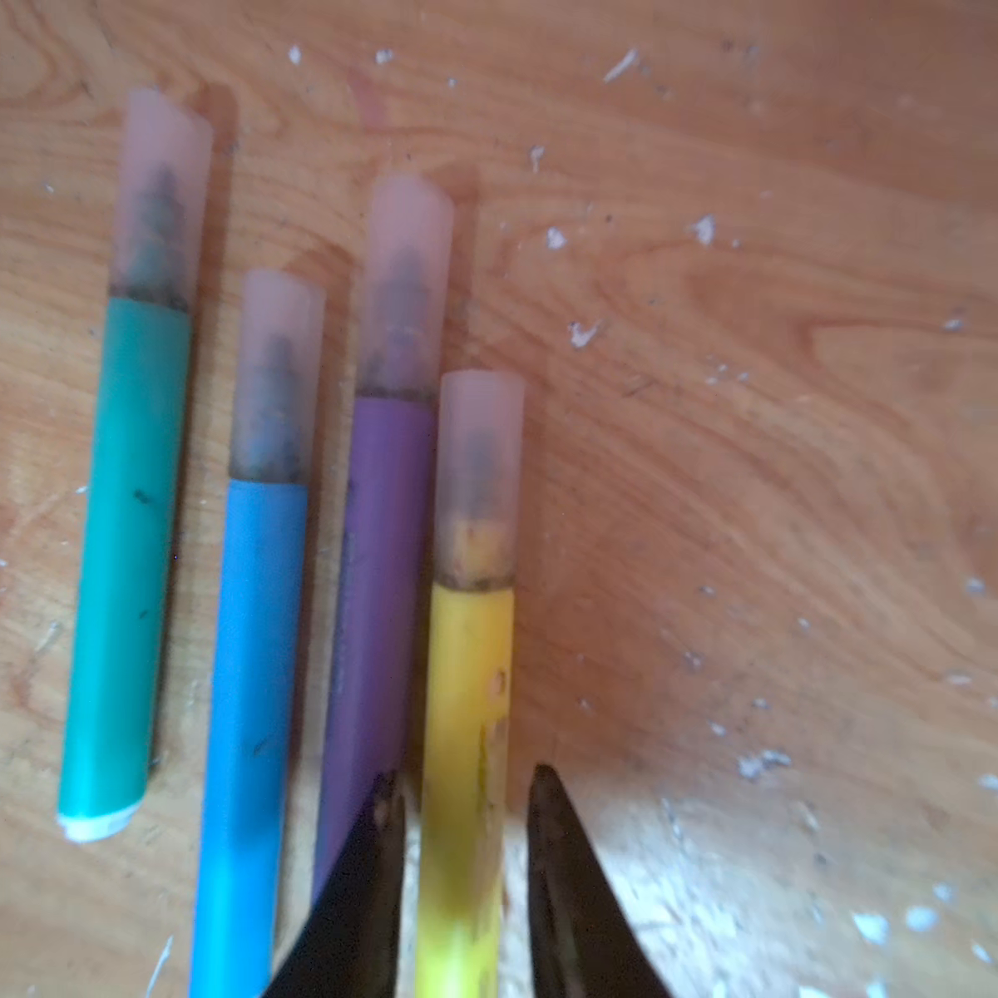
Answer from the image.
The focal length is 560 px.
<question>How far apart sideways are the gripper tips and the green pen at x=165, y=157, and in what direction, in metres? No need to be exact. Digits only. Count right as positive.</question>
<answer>-0.05</answer>
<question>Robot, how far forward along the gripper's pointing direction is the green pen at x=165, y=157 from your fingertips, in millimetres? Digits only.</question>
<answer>61</answer>
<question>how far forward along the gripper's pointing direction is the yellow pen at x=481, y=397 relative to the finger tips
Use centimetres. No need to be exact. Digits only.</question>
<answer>3</answer>
